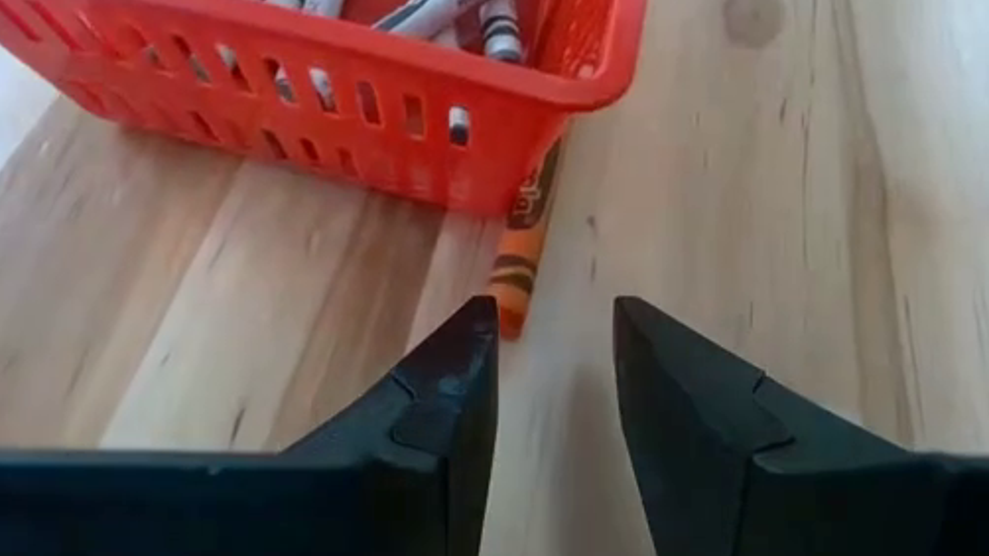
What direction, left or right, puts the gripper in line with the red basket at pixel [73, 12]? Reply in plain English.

To line up with the red basket at pixel [73, 12], the gripper must shift left.

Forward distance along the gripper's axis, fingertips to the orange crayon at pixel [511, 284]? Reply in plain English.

To be level with the orange crayon at pixel [511, 284], the gripper must still advance 1.4 centimetres.

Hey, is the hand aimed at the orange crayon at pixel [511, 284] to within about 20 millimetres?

yes

